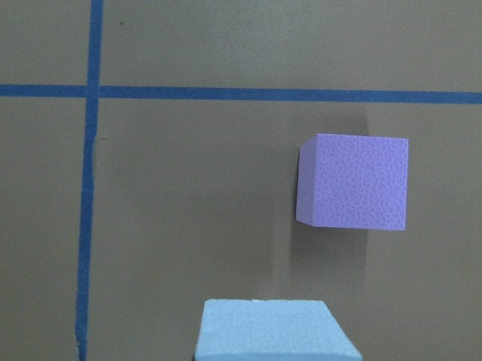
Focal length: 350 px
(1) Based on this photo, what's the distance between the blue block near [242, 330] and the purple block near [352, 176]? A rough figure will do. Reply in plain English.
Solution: About 141 mm apart.
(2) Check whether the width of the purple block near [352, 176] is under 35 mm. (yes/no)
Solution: No.
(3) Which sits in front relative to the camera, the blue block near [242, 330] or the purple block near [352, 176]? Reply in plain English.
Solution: The blue block, by the look of it.
